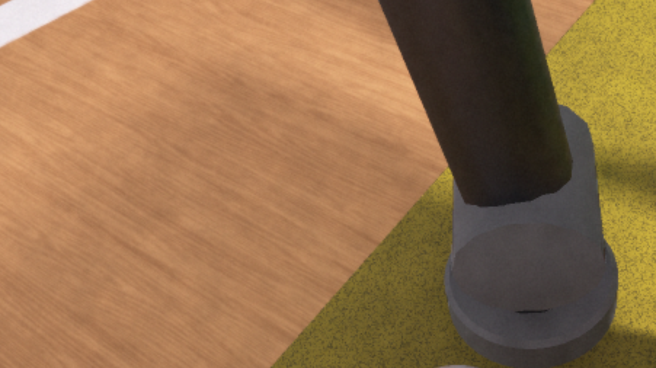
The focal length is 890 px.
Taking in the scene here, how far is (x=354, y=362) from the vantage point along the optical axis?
623mm

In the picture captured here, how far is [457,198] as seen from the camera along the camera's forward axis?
1.764ft

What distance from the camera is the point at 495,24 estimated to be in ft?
1.349

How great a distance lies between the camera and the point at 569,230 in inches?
19.09

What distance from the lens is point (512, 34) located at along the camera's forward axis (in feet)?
1.379

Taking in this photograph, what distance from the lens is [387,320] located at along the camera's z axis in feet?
2.101

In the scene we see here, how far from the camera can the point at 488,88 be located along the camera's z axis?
1.422 ft

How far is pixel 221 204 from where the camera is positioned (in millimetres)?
1734
